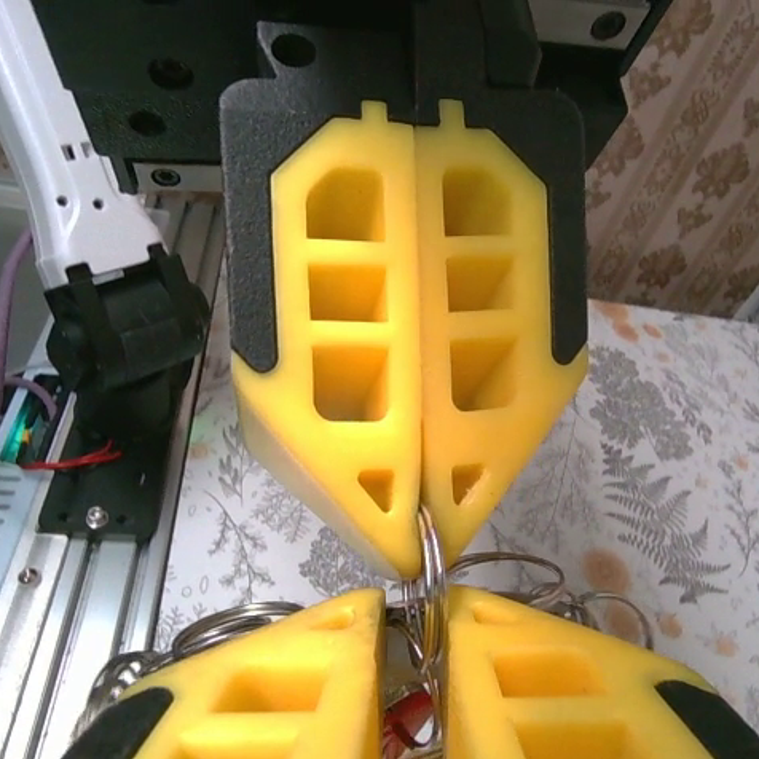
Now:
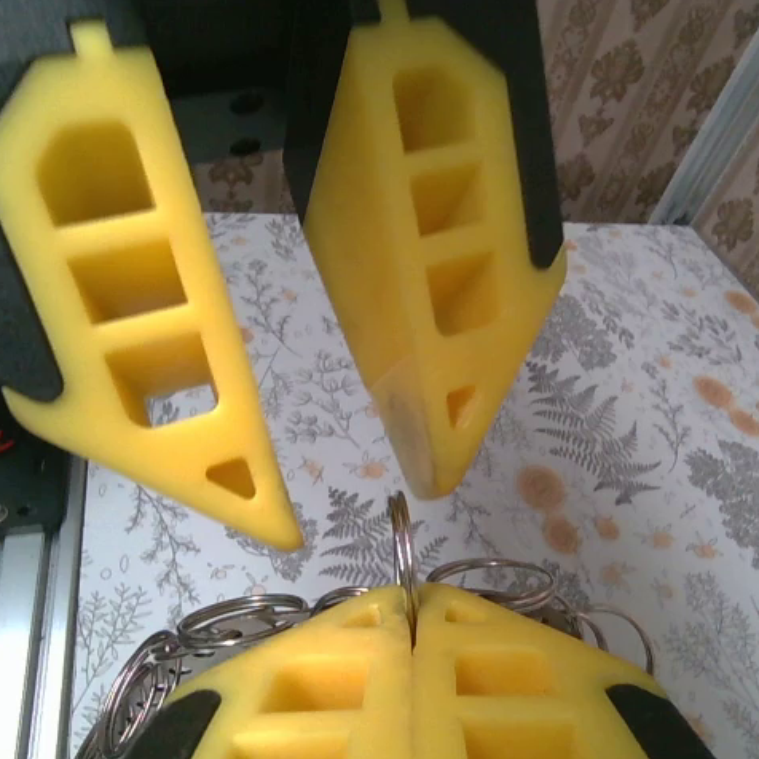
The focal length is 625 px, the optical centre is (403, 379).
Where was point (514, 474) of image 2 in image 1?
[581, 554]
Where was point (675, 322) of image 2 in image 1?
[755, 423]
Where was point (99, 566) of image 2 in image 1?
[181, 583]
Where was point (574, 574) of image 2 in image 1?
hidden
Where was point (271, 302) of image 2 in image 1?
hidden
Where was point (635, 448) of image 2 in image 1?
[705, 547]
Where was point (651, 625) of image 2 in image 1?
hidden
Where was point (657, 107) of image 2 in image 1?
[758, 208]
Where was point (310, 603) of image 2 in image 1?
hidden
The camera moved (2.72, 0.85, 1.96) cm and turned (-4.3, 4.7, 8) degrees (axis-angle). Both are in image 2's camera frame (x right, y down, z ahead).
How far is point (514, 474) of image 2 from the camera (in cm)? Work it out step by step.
In image 1: (581, 554)
Lens distortion: small
Corrected for the turn = (581, 554) rotated by (4.3, -4.7, -8) degrees = (543, 480)
Shift in x = 543 - 514 = 29 px
Pixels from centre = 543 - 403 = 140 px
Depth = (focal length × move right - pixels from centre × move ahead) / shift = (625 × 2.72 - 140 × 1.96) / 29 = (1700 - 274.4) / 29 = 1425.6 / 29 = 49.2 cm
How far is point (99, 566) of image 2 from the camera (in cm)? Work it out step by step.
In image 1: (181, 583)
Lens distortion: small
Corrected for the turn = (181, 583) rotated by (4.3, -4.7, -8) degrees = (156, 570)
Shift in x = 156 - 99 = 57 px
Pixels from centre = 156 - 403 = -247 px
Depth = (focal length × move right - pixels from centre × move ahead) / shift = (625 × 2.72 - (-247) × 1.96) / 57 = (1700 - (-484.12)) / 57 = 2184.12 / 57 = 38.3 cm
